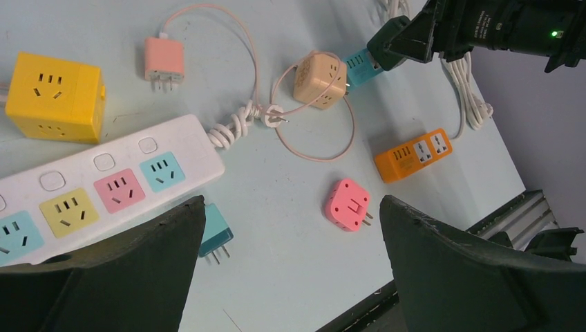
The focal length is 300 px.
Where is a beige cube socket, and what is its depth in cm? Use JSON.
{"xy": [316, 70], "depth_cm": 39.5}
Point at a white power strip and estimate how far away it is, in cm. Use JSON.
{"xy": [92, 194], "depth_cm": 26.8}
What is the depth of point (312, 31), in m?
0.495
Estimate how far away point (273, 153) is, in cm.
39.9
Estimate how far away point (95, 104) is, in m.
0.264
